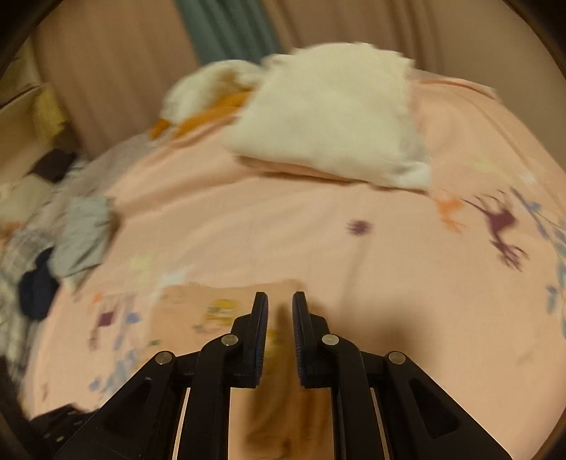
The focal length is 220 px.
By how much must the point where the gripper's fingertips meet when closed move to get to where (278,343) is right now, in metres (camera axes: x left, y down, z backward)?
(0.004, 0.037, -0.019)

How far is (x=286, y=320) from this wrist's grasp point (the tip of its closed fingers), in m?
0.037

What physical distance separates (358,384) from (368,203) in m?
0.230

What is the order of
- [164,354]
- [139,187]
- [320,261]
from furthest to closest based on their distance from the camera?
[139,187] > [320,261] > [164,354]

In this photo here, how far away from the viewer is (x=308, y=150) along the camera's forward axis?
257mm

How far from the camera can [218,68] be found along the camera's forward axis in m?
0.400

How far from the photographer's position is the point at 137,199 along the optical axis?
0.415m

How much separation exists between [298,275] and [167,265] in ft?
0.682

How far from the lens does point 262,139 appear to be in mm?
280

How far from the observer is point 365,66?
0.678 feet

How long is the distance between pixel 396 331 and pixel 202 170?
0.389m

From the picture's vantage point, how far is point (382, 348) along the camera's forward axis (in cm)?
14.7

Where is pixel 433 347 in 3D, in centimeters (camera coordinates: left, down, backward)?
(-12.3, 8.4, -13.1)

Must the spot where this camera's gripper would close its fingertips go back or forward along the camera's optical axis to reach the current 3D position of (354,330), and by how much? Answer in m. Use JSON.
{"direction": "forward", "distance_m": 0.036}

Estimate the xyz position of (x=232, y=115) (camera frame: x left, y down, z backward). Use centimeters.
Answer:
(10.0, -25.8, -37.8)

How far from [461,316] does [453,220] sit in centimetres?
11.6

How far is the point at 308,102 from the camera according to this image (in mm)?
243

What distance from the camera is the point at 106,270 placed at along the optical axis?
1.193ft

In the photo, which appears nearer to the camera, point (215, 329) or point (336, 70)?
point (215, 329)

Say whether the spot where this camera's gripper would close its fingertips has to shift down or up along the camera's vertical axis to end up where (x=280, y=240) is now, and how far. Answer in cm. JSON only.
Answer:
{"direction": "up", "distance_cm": 4.0}

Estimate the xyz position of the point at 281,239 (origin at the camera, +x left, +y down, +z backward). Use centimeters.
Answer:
(0.2, -0.5, -25.8)

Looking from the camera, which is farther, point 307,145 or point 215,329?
point 307,145

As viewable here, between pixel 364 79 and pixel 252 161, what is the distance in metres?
0.215

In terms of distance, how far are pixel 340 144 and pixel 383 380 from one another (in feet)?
0.810

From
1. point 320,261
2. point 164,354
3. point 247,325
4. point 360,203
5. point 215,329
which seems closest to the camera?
point 164,354

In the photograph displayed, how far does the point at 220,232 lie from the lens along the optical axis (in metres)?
0.304

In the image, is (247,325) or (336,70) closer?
(247,325)
